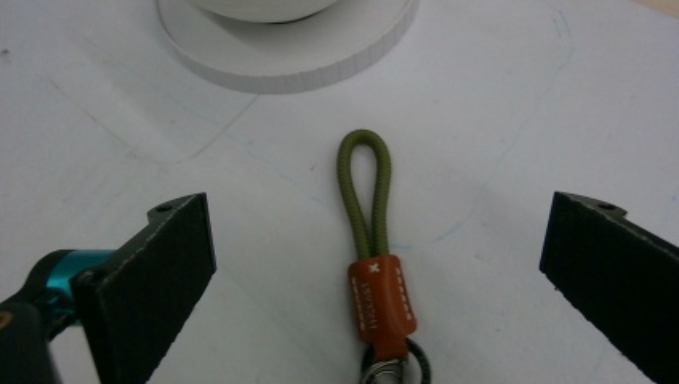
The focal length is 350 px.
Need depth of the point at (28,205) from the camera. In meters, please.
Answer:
0.182
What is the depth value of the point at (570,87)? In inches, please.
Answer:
7.1
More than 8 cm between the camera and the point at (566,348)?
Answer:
Yep.
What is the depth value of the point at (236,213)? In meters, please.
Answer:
0.170
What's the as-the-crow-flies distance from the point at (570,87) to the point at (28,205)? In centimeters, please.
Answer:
29.2
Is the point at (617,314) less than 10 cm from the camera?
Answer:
Yep.
